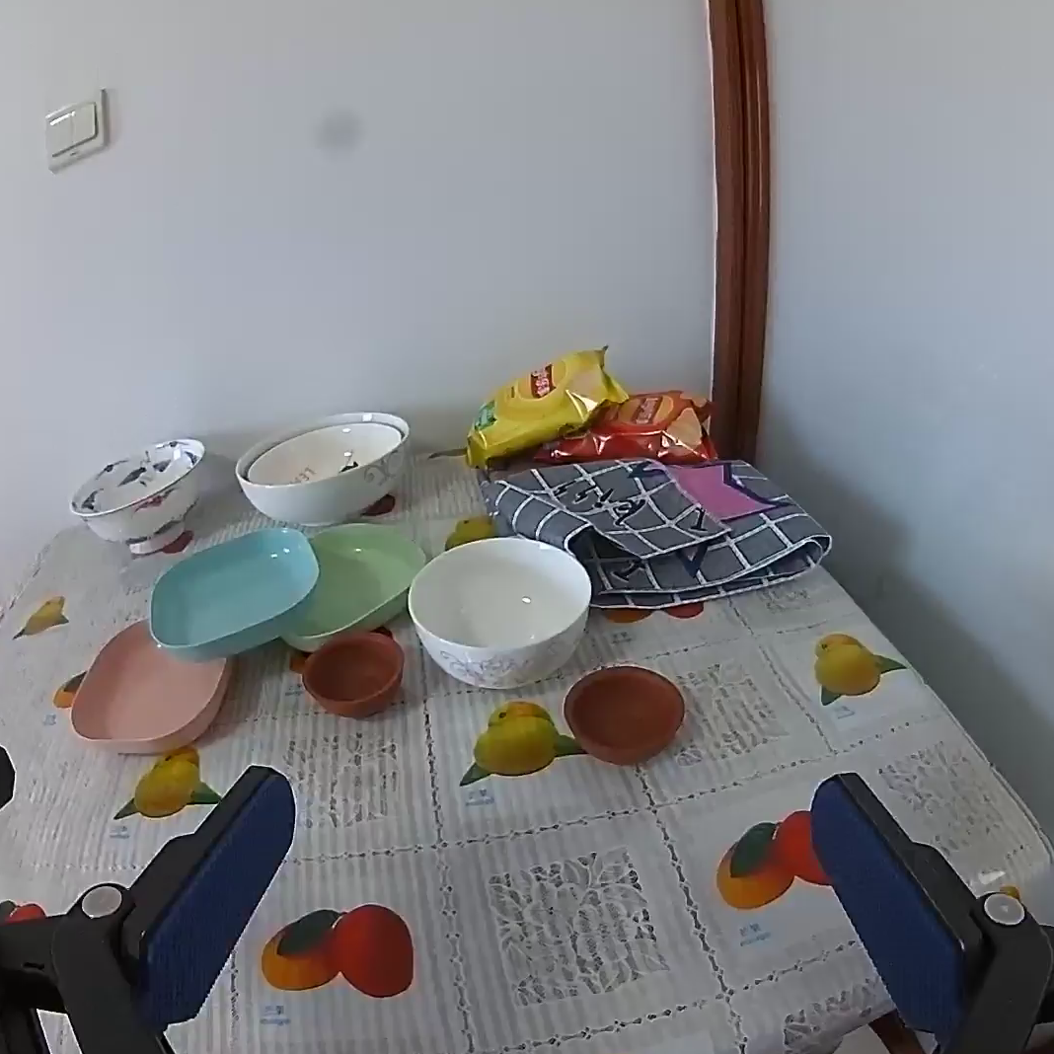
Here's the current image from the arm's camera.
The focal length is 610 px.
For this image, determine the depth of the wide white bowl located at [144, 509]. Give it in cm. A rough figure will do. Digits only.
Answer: 52
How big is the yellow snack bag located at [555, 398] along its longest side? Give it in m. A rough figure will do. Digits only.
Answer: 0.17
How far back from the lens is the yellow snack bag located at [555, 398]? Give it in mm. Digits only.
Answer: 616
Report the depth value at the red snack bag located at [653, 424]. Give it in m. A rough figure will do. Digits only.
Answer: 0.62
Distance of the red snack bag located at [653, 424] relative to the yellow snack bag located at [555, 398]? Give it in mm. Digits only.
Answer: 108
